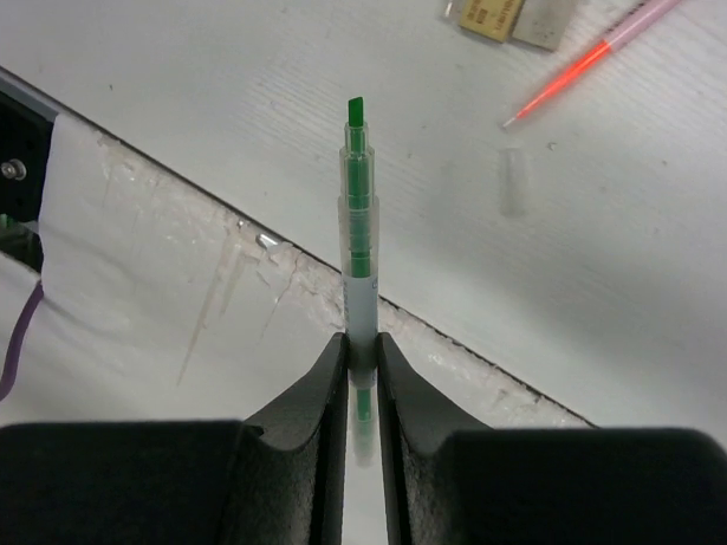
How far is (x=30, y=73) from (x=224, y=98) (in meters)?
0.13

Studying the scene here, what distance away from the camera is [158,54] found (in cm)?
25.2

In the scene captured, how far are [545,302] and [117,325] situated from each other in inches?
10.94

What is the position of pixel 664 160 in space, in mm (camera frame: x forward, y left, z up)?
(210, -138, 51)

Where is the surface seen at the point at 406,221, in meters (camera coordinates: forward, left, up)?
(0.250, -0.023, 0.027)

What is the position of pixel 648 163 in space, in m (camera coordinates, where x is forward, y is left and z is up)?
(0.212, -0.132, 0.050)

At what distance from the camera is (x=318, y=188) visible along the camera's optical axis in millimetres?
255

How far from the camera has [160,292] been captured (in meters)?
0.30

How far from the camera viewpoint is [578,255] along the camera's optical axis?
0.23 metres

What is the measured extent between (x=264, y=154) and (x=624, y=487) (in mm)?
249

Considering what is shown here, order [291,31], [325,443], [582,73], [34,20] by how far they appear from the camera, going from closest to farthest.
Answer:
[325,443], [582,73], [291,31], [34,20]

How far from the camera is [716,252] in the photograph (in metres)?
0.22

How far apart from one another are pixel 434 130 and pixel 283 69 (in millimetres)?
84

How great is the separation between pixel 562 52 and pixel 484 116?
42 millimetres

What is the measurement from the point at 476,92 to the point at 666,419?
0.666 feet

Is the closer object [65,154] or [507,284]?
[507,284]

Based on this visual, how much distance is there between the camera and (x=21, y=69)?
27.5cm

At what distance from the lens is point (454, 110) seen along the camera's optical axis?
0.23m

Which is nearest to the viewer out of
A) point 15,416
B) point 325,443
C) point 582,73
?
point 325,443

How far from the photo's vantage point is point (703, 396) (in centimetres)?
24.1

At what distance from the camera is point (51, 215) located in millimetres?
299

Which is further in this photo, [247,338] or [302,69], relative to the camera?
[247,338]

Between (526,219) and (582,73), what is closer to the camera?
(582,73)
